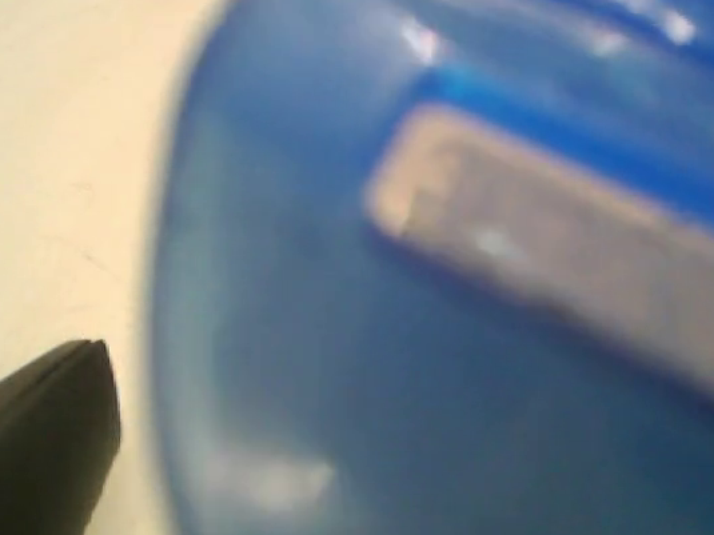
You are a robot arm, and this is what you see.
From this vantage point, how far off is point (148, 375) (cm)? Roughly is fine. Don't use digits.

twenty centimetres

Which of the two, point (238, 96) or point (222, 356), is further from the camera?

point (238, 96)

depth check: point (235, 403) vs point (180, 79), which is farther

point (180, 79)

